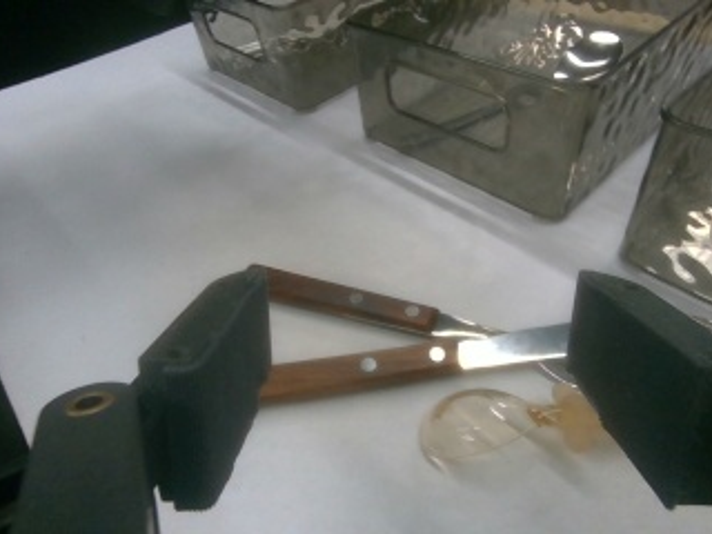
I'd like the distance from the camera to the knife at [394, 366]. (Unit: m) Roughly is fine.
0.19 metres
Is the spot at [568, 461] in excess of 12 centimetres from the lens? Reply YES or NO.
YES
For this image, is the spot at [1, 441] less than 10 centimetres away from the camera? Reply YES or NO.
NO
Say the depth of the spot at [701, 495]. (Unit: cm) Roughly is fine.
7 centimetres
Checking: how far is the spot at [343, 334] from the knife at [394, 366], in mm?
36 millimetres
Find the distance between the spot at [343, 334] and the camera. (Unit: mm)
219 millimetres
